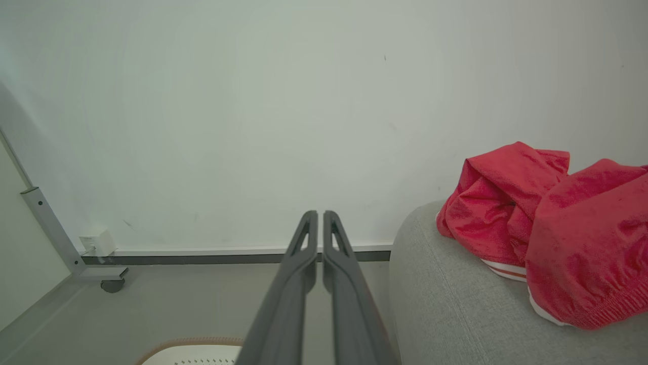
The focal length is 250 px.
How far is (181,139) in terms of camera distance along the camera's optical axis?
0.696 meters

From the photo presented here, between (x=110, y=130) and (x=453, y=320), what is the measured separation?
93.9cm

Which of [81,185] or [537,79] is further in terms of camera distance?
[81,185]

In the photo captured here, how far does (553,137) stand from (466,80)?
0.895ft

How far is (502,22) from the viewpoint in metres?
0.503

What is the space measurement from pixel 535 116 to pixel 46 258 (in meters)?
1.409

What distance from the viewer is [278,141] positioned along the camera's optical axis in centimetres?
67.4

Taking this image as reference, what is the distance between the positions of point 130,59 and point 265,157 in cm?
41.3

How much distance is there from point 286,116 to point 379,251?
19.44 inches

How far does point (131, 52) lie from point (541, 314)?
3.020 feet

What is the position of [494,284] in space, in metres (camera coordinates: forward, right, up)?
(0.276, 0.195, -0.093)

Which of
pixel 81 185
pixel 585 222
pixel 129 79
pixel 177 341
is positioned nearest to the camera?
pixel 585 222

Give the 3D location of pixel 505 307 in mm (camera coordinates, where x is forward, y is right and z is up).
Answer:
(250, 189, -110)

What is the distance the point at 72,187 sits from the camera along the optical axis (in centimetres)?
80.9

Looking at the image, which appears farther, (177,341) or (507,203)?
(177,341)

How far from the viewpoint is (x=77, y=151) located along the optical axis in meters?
0.746

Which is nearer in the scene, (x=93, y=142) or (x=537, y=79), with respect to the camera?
(x=537, y=79)

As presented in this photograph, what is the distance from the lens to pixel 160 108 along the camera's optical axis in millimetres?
663

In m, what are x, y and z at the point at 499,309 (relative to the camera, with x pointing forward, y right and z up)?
(0.251, 0.184, -0.111)

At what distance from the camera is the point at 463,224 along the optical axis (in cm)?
31.2

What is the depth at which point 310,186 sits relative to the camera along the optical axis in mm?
726

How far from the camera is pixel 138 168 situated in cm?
75.1

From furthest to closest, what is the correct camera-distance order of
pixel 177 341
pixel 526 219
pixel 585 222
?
pixel 177 341 > pixel 526 219 > pixel 585 222
